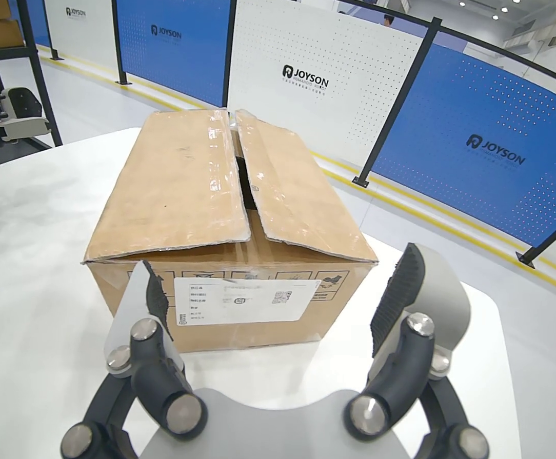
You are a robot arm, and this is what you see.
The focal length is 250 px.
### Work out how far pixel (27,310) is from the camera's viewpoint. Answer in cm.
30.1 cm.

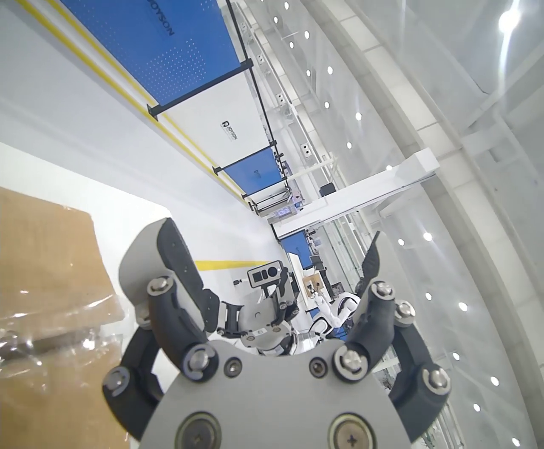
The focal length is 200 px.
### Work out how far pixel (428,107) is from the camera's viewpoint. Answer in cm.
598.2 cm.

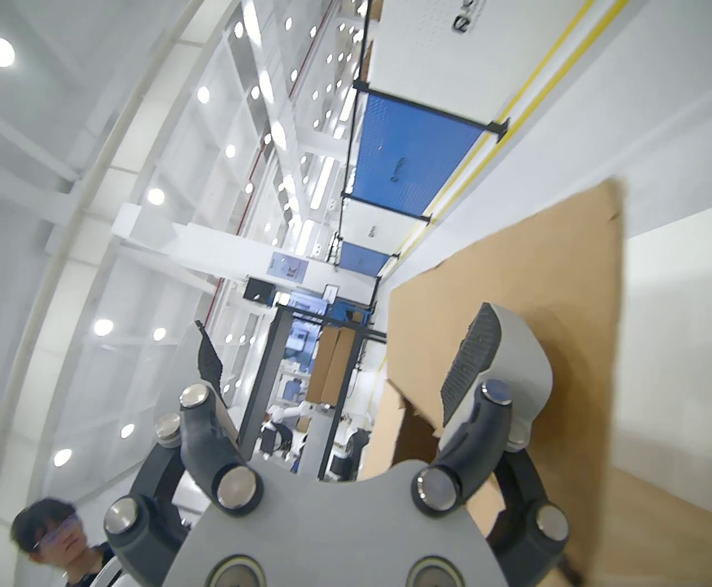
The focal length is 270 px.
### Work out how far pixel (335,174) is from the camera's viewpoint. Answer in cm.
646.7 cm.

